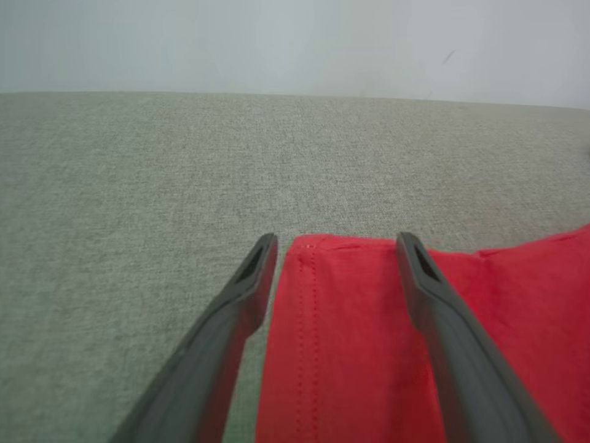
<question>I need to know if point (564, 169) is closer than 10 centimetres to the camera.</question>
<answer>No</answer>
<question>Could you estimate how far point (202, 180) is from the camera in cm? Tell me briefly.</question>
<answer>15.7 centimetres.</answer>
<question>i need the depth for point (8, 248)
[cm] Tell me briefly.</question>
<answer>Roughly 12.6 centimetres from the viewpoint.</answer>
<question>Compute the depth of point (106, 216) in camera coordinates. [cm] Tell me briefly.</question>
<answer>13.8 centimetres or so.</answer>
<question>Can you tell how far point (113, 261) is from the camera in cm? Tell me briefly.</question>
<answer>Roughly 12.3 centimetres from the viewpoint.</answer>
